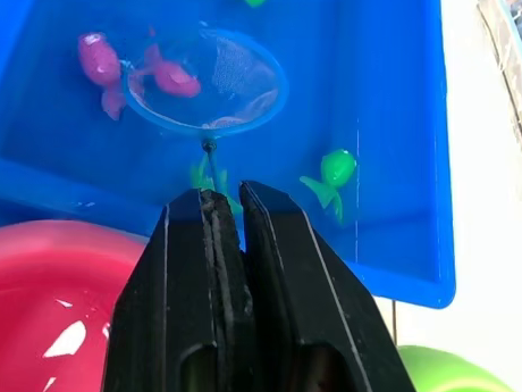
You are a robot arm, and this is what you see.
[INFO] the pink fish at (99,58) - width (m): 0.016
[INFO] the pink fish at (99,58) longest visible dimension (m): 0.025
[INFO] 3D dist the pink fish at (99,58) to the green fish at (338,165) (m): 0.128
